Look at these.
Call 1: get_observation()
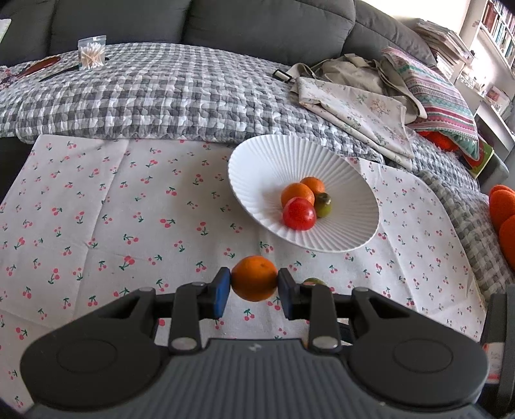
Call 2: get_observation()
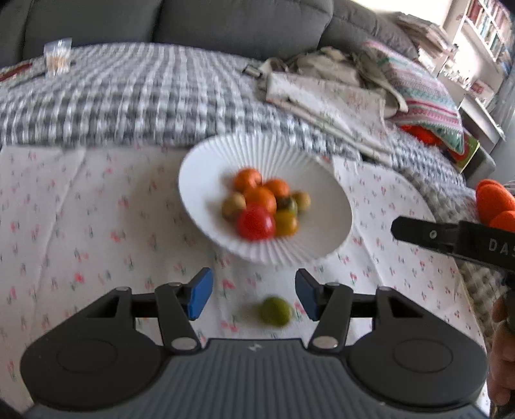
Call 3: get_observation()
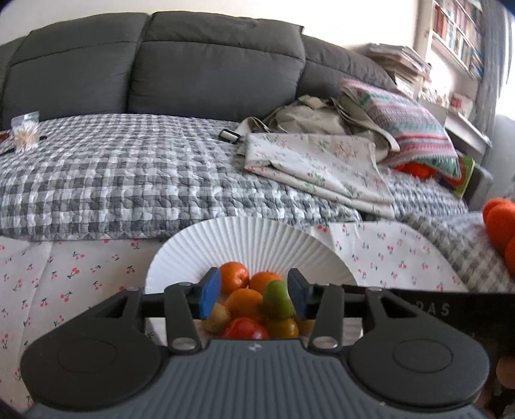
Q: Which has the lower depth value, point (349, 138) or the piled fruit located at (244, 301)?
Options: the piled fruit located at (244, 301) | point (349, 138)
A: the piled fruit located at (244, 301)
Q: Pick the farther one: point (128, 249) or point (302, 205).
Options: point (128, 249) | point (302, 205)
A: point (302, 205)
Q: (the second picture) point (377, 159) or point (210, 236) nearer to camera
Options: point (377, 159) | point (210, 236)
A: point (210, 236)
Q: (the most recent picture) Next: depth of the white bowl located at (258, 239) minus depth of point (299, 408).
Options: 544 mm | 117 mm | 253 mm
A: 253 mm
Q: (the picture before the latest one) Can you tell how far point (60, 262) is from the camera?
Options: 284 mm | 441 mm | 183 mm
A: 183 mm
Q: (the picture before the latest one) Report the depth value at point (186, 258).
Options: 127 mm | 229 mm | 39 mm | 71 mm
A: 229 mm
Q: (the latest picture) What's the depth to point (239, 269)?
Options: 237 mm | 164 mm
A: 237 mm
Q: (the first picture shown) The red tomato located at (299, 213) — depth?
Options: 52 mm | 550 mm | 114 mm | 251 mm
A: 251 mm
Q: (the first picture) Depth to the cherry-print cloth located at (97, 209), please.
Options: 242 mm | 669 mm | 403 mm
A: 242 mm
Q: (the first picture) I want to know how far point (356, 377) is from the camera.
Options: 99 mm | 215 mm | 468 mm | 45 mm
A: 45 mm
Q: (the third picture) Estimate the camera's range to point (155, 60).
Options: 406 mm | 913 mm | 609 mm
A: 609 mm
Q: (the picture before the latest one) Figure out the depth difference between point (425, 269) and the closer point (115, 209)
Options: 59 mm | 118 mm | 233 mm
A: 59 mm
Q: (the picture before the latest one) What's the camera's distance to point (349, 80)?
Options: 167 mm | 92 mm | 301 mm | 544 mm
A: 544 mm
